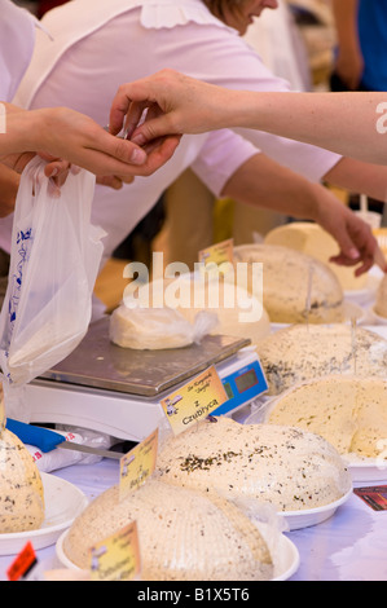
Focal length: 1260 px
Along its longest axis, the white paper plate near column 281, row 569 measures 0.26 m.
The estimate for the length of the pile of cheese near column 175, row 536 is 0.20 m.
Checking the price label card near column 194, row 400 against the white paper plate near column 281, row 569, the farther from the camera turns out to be the price label card.
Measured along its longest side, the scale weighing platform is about 0.32 m.
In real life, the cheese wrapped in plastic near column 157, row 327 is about 0.15 m long.
